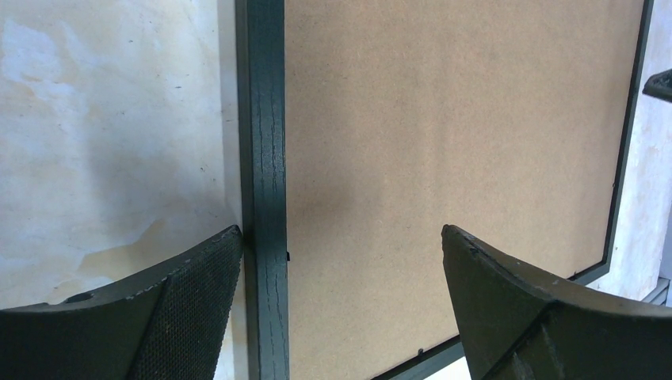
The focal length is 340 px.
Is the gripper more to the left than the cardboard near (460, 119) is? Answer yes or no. Yes.
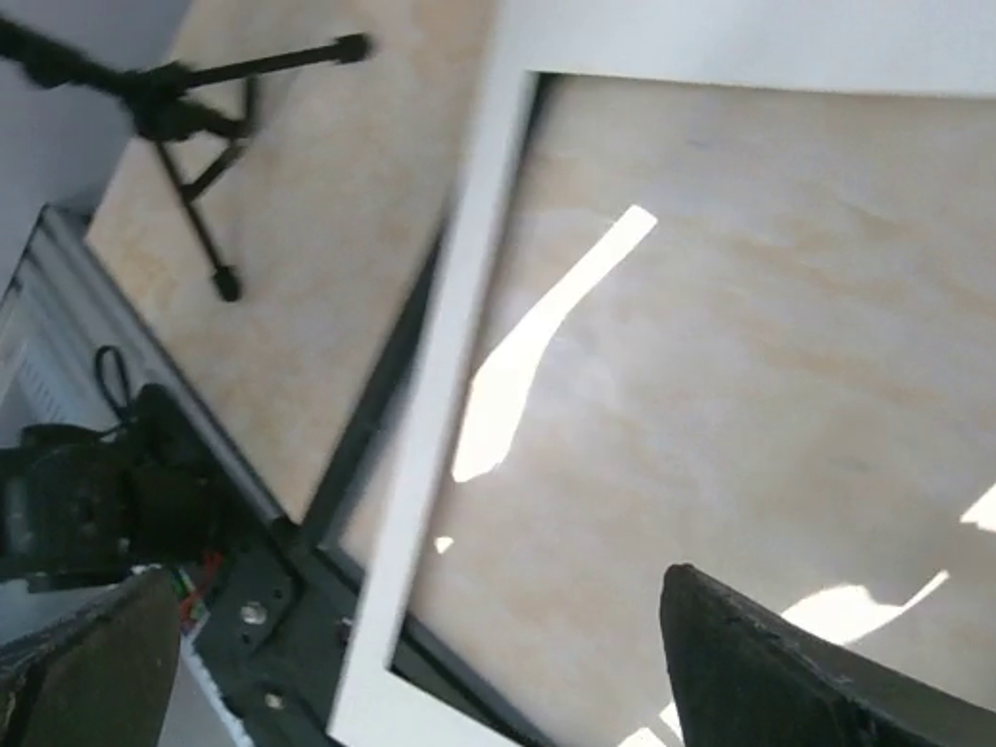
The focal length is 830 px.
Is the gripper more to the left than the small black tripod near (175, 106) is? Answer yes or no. No.
